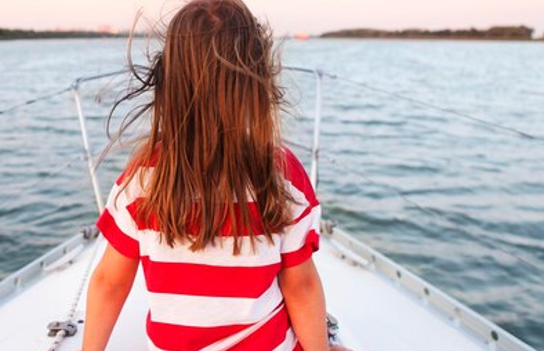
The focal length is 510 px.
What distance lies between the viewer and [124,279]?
3.73 feet

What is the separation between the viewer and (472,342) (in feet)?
5.47

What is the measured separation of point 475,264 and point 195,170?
3.57 metres

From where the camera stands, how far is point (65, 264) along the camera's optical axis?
6.85ft

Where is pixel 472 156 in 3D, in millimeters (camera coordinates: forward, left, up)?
(6957, -2570, 253)

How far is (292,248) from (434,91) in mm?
14293

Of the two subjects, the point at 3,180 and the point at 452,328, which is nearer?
the point at 452,328

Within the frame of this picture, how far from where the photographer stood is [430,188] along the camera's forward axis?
5820 millimetres

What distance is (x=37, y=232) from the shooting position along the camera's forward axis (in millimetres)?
4327

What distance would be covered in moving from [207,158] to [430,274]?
10.8 feet

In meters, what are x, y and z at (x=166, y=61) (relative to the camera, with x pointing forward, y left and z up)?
(0.93, 0.20, 0.21)

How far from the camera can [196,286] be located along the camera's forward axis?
3.38ft

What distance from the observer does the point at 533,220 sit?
15.8 ft

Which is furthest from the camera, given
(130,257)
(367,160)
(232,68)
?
(367,160)

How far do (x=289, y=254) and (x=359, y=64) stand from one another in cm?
2628

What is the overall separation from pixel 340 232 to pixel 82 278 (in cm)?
127

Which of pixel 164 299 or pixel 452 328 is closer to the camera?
pixel 164 299

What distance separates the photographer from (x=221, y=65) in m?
0.92

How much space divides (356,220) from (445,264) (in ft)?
3.24

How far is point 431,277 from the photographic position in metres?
3.87

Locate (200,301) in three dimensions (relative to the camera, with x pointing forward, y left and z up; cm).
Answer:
(104, 15, -26)

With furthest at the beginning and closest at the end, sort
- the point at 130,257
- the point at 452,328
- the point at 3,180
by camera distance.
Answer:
1. the point at 3,180
2. the point at 452,328
3. the point at 130,257
